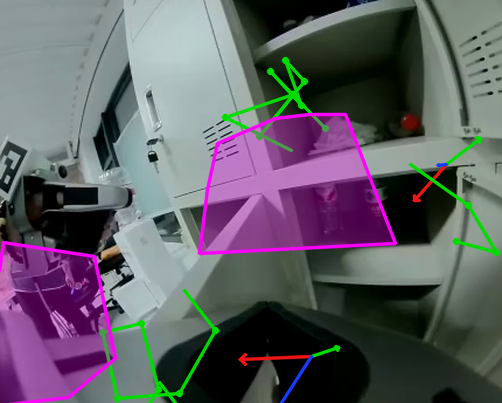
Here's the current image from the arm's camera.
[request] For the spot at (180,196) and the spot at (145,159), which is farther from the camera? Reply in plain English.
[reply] Between the spot at (145,159) and the spot at (180,196), the one that lies farther from the camera is the spot at (145,159).
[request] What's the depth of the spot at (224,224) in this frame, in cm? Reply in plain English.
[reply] Seen from the camera, the spot at (224,224) lies at a depth of 55.7 centimetres.
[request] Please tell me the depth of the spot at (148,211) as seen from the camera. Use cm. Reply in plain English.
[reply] The depth of the spot at (148,211) is 248.2 centimetres.
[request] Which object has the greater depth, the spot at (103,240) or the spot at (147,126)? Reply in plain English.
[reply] Of the spot at (103,240) and the spot at (147,126), the more distant from the viewpoint is the spot at (147,126).
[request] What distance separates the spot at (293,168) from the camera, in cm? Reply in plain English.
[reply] Measured from the camera, the spot at (293,168) is 24.3 centimetres away.
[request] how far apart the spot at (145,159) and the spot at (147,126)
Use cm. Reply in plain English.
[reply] distance from the spot at (145,159) to the spot at (147,126) is roughly 195.1 centimetres
